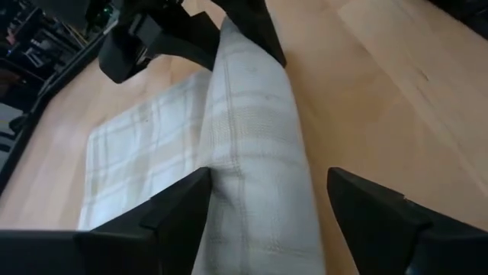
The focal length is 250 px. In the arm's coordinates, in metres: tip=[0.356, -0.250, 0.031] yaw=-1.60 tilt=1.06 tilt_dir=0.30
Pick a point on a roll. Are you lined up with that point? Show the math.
Roll: pixel (252, 137)
Spot straight below the gripper: (268, 183)
Gap right in the image ≈ -0.004 m
Gap up in the image ≈ 0.021 m
Image right, in the arm's axes = (cos(yaw), sin(yaw)) = (cos(-1.60), sin(-1.60)) = (-0.029, -1.000)
Image up, in the arm's axes = (-sin(yaw), cos(yaw)) = (1.000, -0.029)
Move = gap right * image right + gap up * image up = -0.004 * (-0.029, -1.000) + 0.021 * (1.000, -0.029) = (0.021, 0.003) m
Target = tip + move = (0.356, -0.250) + (0.021, 0.003) = (0.377, -0.247) m
Length of the move = sqrt(0.021^2 + 0.003^2) = 0.021 m
Lined up (within 0.02 m)? 0.021 >= 0.02, so no
